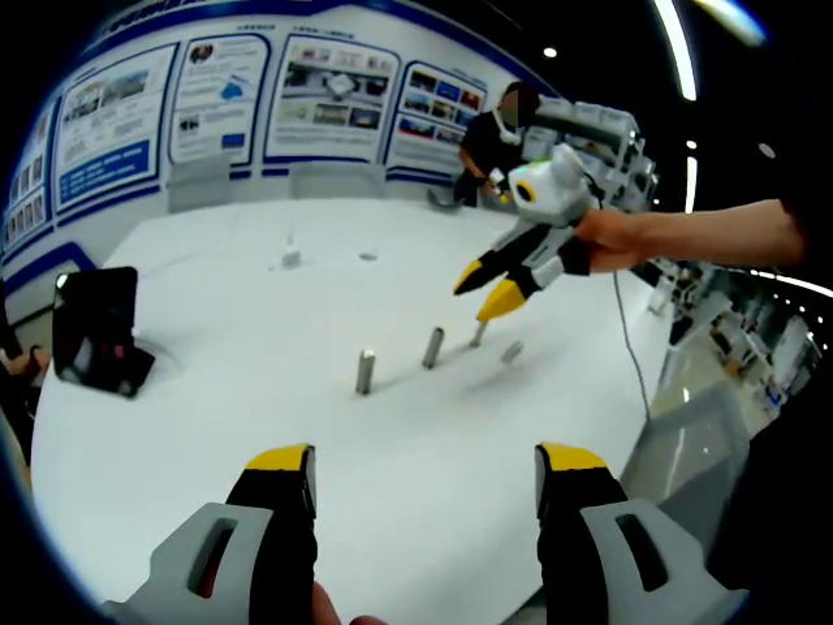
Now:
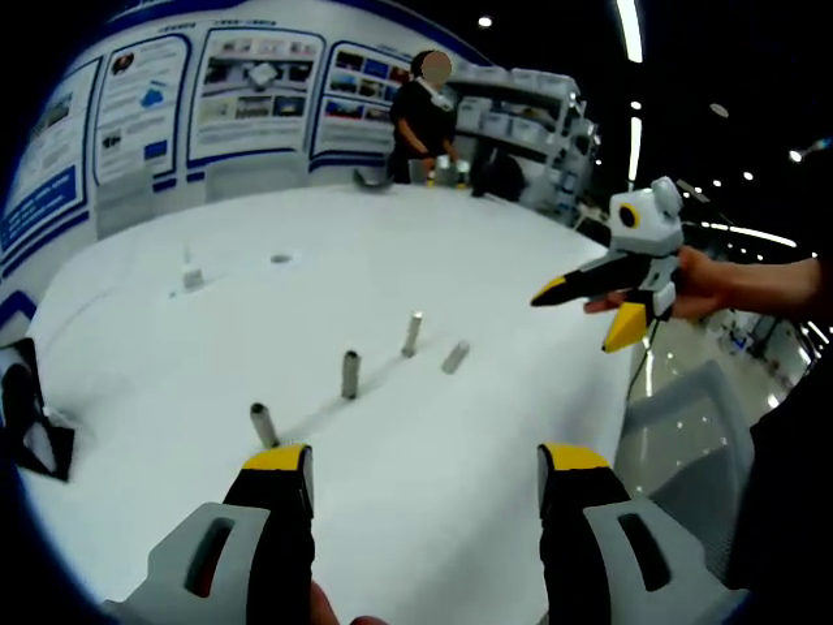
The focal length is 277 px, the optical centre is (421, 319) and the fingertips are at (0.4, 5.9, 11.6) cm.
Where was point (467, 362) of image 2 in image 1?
[520, 357]
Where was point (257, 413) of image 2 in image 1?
[364, 360]
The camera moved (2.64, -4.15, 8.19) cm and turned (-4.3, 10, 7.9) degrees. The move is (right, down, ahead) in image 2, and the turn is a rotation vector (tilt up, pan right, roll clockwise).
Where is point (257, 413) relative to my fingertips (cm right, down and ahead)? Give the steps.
Match in image 1: (364, 360)
Lens distortion: too large to triangulate
Depth by eye ≈ 16.3 cm
Right of the camera ≈ -11.6 cm
Down from the camera ≈ 6.7 cm
Offset = (right, down, depth) − fingertips = (-11.6, 6.7, 16.3) − (0.4, 5.9, 11.6) = (-12.0, 0.8, 4.7) cm
If I closed now, would that point be between the fingertips? no
